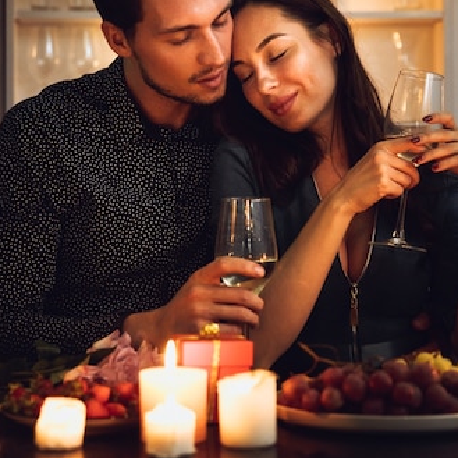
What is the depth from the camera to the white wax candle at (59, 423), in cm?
117.7
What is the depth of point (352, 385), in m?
1.214
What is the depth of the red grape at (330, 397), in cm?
121.5
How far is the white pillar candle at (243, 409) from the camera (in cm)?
117.6
